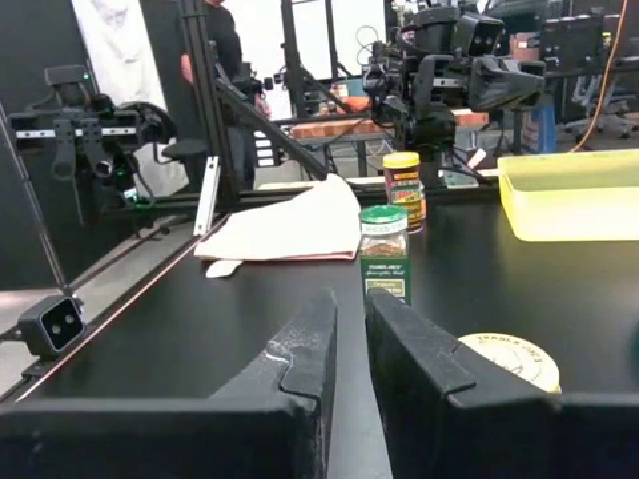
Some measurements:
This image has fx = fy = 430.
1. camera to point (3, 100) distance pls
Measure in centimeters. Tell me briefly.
221 centimetres from the camera.
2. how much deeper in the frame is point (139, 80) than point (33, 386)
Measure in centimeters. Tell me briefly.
274 centimetres.
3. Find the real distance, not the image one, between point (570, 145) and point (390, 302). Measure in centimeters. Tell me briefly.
Approximately 399 centimetres.
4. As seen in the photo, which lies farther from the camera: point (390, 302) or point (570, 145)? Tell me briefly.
Point (570, 145).
